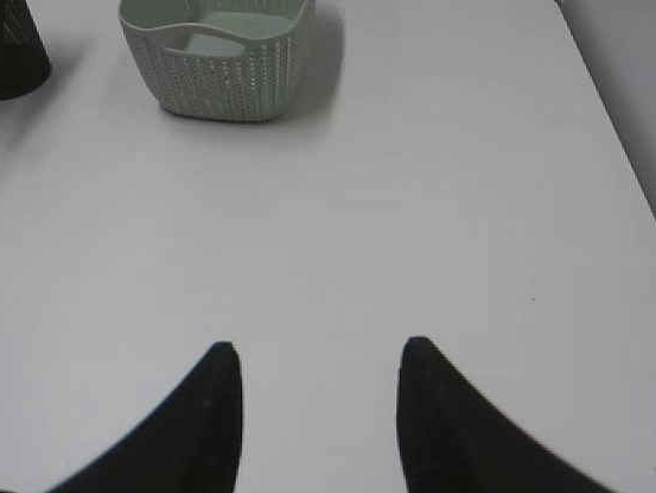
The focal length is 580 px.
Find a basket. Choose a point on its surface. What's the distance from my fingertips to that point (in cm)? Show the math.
Where the fingertips would meet: at (323, 385), depth ≈ 12.1 cm
Basket: at (222, 59), depth ≈ 44.9 cm
Ahead = object depth − fingertip depth = 44.9 − 12.1 = 32.8 cm
Right of the fingertips ≈ -8.0 cm
Down from the fingertips ≈ -18.1 cm
Total distance = √(ahead² + right² + down²) = √(32.8² + (-8.0)² + (-18.1)²) = 38.3 cm
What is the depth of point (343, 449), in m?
0.339
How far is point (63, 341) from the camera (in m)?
0.377
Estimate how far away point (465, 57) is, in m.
0.579
